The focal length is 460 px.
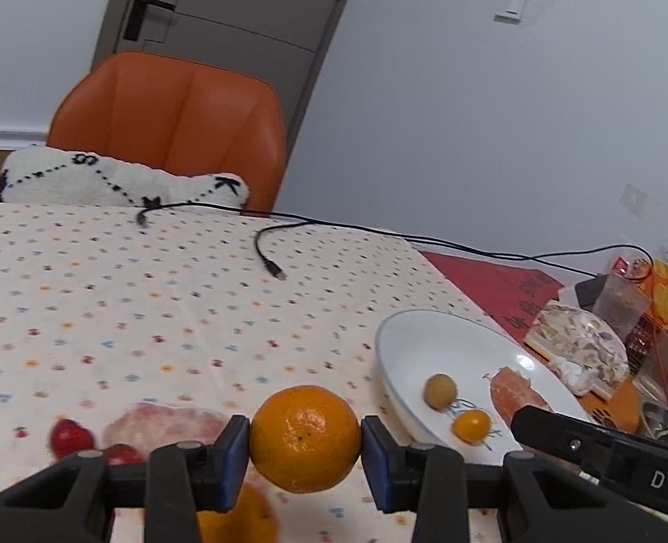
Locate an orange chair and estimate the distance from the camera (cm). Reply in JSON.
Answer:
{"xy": [171, 125], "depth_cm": 84.6}

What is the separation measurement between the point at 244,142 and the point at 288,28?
1.02 meters

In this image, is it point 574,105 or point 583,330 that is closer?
point 583,330

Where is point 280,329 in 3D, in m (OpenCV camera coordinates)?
(-0.043, 0.046, 0.358)

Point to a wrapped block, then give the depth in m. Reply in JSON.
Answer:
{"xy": [580, 350], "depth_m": 0.482}

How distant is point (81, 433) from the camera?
0.584ft

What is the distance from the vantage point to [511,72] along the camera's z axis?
3.441 feet

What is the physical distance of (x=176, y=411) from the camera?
217mm

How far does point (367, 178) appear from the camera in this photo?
58.47 inches

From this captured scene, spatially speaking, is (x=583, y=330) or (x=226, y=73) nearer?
(x=583, y=330)

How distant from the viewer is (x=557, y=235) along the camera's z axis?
95.2 cm

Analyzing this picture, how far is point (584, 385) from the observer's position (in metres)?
0.44

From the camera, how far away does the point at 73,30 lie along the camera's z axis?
1.18 metres

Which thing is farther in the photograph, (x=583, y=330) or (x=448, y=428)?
(x=583, y=330)

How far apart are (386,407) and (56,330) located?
23.9 centimetres

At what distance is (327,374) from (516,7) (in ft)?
3.82

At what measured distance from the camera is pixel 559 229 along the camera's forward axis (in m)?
0.95

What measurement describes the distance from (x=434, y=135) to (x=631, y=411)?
97.5 centimetres

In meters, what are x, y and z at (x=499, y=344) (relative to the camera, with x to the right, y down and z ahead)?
(0.156, 0.066, 0.402)
